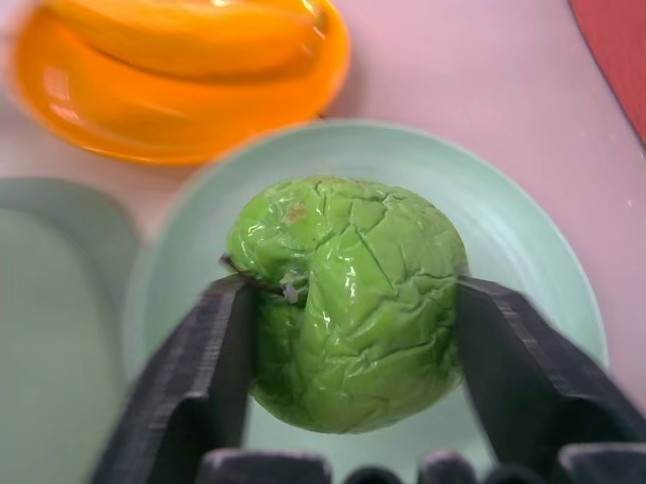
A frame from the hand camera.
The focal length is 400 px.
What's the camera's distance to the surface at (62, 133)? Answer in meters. 0.197 meters.
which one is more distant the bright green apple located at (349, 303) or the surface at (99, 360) The surface at (99, 360).
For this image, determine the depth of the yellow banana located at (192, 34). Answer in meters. 0.215 meters.
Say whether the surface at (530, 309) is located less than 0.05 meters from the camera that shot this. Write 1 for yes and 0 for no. 0
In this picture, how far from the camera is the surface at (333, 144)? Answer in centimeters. 21.4 centimeters.
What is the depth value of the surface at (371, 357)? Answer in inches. 3.2 inches.
